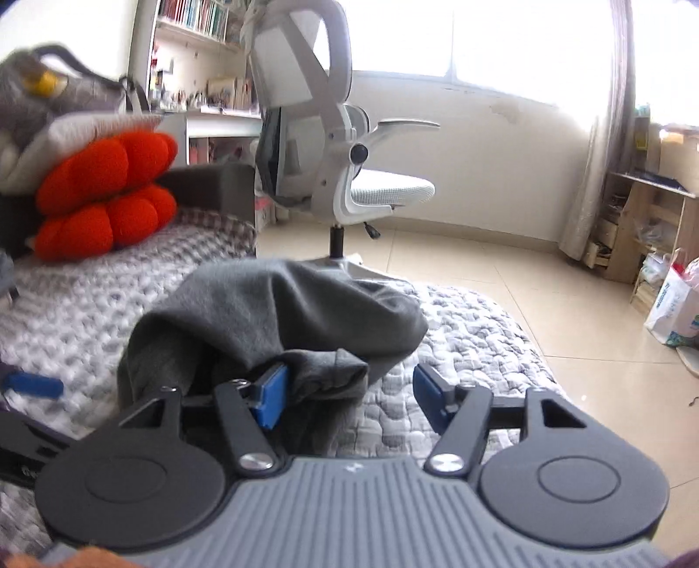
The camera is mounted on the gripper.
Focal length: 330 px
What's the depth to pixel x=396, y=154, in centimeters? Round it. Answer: Roughly 207 centimeters.
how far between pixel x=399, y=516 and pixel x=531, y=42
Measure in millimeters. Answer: Roughly 2657 millimeters.
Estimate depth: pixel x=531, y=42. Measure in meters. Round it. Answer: Roughly 1.53 meters.
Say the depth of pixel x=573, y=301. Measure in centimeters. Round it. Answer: Roughly 140 centimeters.
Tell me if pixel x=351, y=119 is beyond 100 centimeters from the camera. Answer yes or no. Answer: No.
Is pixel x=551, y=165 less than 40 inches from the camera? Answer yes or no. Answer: No.
